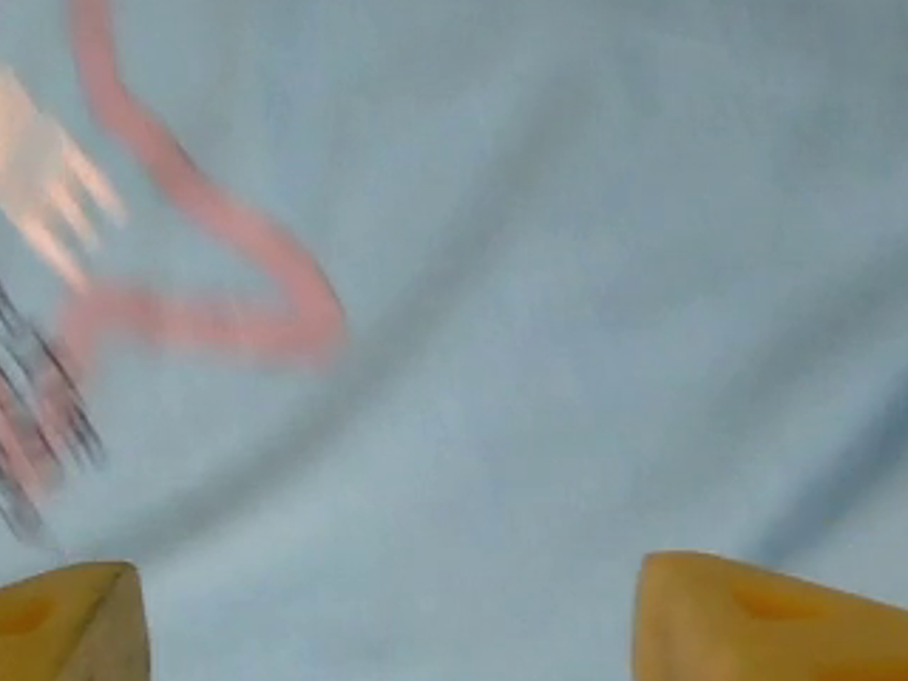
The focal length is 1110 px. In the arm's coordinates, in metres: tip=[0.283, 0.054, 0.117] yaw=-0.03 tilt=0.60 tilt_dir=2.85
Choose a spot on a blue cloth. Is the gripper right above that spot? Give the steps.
Blue cloth: at (642, 211)
Going straight down, the gripper lands at: (744, 241)
Error right in the image ≈ -0.017 m
Error up in the image ≈ 0.002 m
Image right, in the arm's axes = (cos(yaw), sin(yaw)) = (cos(-0.03), sin(-0.03)) = (1.000, -0.030)
Image up, in the arm's axes = (-sin(yaw), cos(yaw)) = (0.030, 1.000)
Move = error right · image right + error up · image up = -0.017 · (1.000, -0.030) + 0.002 · (0.030, 1.000) = (-0.017, 0.003) m
New position = tip + move = (0.283, 0.054) + (-0.017, 0.003) = (0.266, 0.057) m
Distance to move = √((-0.017)² + 0.003²) = 0.017 m
Lined up (within 0.02 m)? 0.017 < 0.02, so yes
